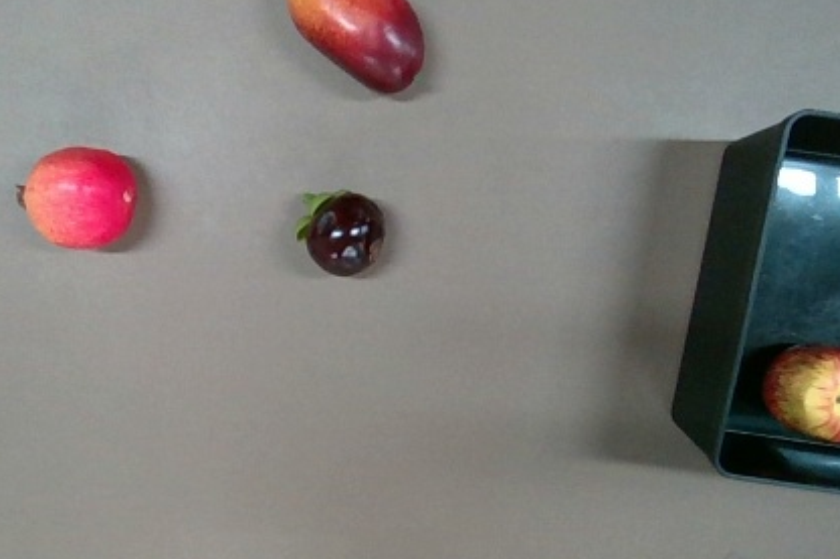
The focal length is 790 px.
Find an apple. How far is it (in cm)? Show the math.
Pixel: (828, 392)
Endpoints: (822, 440), (835, 348)
Size in the image = √((835 - 822)² + (440 - 348)²) = 93 px
Actual size ≈ 6.5 cm
Distance = focal length · actual size / size in the image = 790 · 6.5 / 93 = 55.2 cm
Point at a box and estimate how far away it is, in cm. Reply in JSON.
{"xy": [717, 315], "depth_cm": 55.0}
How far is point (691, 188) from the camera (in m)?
0.592
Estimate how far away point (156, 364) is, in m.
0.635
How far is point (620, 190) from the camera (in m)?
0.595
